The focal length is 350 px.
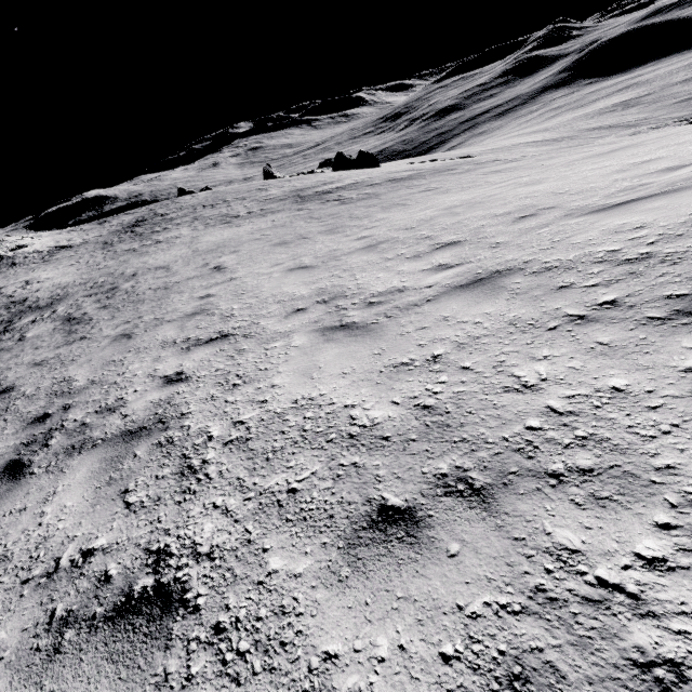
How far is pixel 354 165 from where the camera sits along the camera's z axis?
1839 inches

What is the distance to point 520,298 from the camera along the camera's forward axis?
10.6 ft

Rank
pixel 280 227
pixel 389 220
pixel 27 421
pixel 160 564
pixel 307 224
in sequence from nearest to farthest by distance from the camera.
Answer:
pixel 160 564 < pixel 27 421 < pixel 389 220 < pixel 307 224 < pixel 280 227

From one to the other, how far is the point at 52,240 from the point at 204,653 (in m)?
58.4

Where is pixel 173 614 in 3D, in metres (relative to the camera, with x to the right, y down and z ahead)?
(-0.86, 1.34, 1.72)

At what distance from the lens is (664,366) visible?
1904 mm

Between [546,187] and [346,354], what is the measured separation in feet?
20.5

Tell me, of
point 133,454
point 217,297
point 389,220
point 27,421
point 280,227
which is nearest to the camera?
point 133,454

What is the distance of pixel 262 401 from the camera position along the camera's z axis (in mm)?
3244

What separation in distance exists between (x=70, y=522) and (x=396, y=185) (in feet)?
56.0

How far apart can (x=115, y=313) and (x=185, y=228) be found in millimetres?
16416

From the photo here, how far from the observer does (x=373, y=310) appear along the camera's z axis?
177 inches

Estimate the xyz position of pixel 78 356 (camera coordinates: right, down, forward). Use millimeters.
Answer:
(-5771, 221, 7461)

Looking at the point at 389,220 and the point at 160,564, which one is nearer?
the point at 160,564

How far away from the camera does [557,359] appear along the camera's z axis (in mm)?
2307

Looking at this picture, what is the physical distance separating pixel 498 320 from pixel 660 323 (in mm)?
1076

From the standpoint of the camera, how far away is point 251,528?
200 cm

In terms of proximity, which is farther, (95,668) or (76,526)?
(76,526)

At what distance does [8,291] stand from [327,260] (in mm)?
27713

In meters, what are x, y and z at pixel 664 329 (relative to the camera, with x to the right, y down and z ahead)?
(1.97, -0.10, 2.14)

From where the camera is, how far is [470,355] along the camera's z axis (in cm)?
273

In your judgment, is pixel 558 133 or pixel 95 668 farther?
pixel 558 133

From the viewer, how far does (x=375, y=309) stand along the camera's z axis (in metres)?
4.50
